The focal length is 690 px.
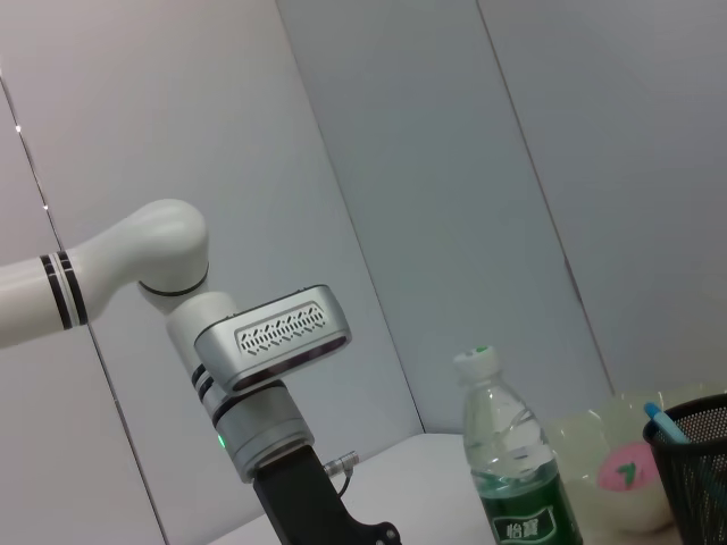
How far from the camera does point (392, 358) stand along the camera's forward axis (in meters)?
1.056

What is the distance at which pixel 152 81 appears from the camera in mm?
941

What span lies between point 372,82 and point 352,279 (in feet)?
0.966

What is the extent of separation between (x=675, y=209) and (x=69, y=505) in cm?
73.4

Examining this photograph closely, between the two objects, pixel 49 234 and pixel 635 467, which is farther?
pixel 49 234

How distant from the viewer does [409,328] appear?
100.9 cm

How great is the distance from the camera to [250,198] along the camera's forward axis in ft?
3.224

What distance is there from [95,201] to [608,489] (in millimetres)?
695

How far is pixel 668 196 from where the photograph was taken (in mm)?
607

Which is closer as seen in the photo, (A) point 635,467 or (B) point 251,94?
(A) point 635,467

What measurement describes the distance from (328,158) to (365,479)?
1.552 feet

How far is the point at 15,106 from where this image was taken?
86.0cm

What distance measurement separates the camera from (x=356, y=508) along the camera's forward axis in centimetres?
82.3

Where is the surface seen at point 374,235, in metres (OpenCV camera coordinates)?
(0.005, -0.057, 1.011)

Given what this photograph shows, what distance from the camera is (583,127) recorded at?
66.0 centimetres

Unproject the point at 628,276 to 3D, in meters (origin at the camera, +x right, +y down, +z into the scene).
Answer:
(0.247, 0.002, 0.664)

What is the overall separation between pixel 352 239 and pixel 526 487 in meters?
0.632

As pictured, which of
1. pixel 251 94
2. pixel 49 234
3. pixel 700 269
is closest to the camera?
pixel 700 269

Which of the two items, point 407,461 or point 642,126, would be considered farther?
point 407,461

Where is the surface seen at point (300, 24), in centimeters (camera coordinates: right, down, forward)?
(-10.3, -36.5, 101.0)

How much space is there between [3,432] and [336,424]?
42.4cm

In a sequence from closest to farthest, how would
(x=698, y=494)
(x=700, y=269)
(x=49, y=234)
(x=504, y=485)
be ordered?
(x=698, y=494) < (x=504, y=485) < (x=700, y=269) < (x=49, y=234)

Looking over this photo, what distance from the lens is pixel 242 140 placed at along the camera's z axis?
990 millimetres
